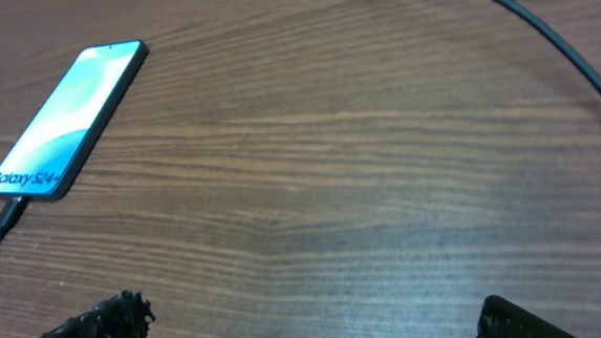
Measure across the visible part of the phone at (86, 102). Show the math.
Actual span ≈ 15.6 cm
Edge pixels: (21, 194), (132, 39)
Apparent span = √((132 - 21)² + (194 - 39)²) = 191 px
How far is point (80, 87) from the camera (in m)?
0.286
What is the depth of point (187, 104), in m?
0.250
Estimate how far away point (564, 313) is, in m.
0.127
